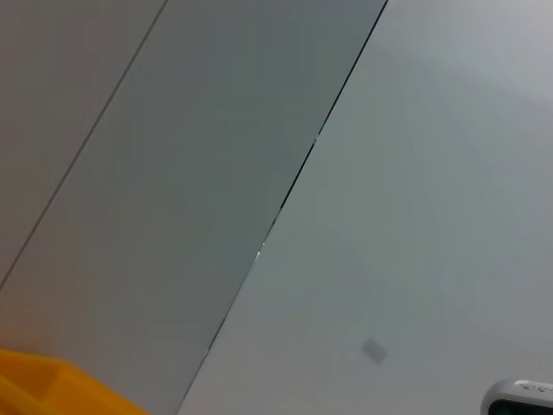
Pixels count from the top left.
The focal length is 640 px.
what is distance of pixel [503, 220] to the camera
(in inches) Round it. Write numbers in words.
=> Thirty-two inches
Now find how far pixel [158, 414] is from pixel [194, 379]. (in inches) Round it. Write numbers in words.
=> Three inches
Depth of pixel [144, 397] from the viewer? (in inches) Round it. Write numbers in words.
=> Thirty inches
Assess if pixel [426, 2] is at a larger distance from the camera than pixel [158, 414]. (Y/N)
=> Y
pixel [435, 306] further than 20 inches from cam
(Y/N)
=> Y
